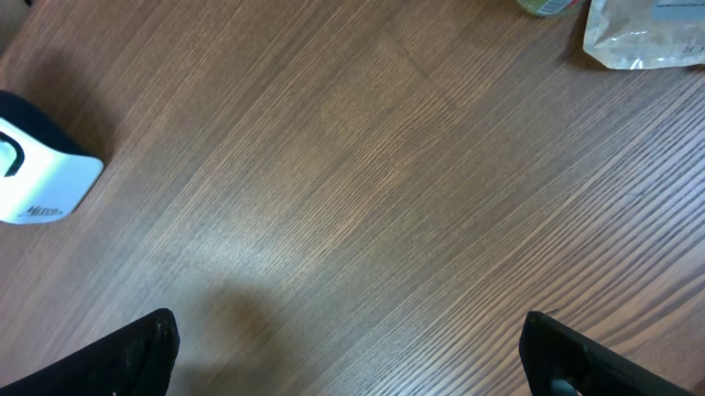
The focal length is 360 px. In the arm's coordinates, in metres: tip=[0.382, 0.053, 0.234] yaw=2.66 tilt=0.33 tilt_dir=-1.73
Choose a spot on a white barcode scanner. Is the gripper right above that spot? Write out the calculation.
White barcode scanner: pixel (50, 171)
Where the gripper would land: (378, 205)
Offset right in the picture ≈ -0.289 m
Offset up in the picture ≈ 0.031 m
Picture right, in the arm's axes = (cos(yaw), sin(yaw)) = (cos(2.66), sin(2.66)) = (-0.886, 0.463)
Picture up, in the arm's axes = (-sin(yaw), cos(yaw)) = (-0.463, -0.886)
Move = offset right · picture right + offset up · picture up = -0.289 · (-0.886, 0.463) + 0.031 · (-0.463, -0.886) = (0.242, -0.161) m
Goal = tip + move = (0.382, 0.053) + (0.242, -0.161) = (0.624, -0.108) m
Distance to move = √(0.242² + (-0.161)²) = 0.291 m
Lined up (within 0.02 m)? 0.291 ≥ 0.02, so no
